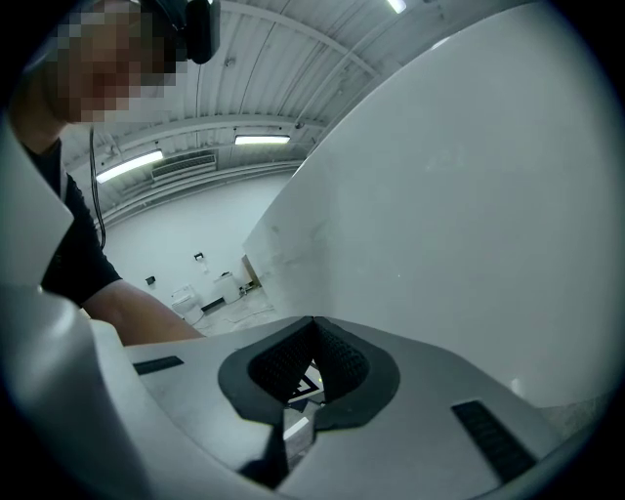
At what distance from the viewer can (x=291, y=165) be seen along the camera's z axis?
3.90m

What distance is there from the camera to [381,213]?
15.8 centimetres

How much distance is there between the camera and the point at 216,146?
214.3cm

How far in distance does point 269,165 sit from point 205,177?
157.8cm

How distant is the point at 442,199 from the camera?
106 millimetres

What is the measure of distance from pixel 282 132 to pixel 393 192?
151.26 inches

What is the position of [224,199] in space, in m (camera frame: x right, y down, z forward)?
(-2.135, -1.097, 3.139)

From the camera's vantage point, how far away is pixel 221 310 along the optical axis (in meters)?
2.28

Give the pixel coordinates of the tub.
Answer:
(469,216)

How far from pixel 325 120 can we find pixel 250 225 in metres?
3.24

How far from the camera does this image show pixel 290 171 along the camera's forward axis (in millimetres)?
4279

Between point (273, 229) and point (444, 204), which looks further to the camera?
point (273, 229)

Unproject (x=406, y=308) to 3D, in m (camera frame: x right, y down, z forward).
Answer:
(0.120, 0.080, 0.161)

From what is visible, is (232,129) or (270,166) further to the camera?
(270,166)

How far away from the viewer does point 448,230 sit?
10.9cm

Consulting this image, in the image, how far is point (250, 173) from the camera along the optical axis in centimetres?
346.1

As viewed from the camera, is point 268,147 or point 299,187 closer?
point 299,187

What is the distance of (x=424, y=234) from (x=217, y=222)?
12.138 ft
